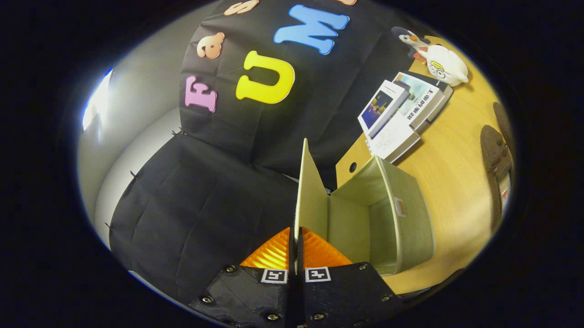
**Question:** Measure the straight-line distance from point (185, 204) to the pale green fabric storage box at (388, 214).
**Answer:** about 97.2cm

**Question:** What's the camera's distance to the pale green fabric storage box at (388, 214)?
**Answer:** about 34.6cm

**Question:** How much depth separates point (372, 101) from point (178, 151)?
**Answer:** about 39.9cm

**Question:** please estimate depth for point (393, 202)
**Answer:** about 19.1cm

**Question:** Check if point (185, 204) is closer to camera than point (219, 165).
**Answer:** yes

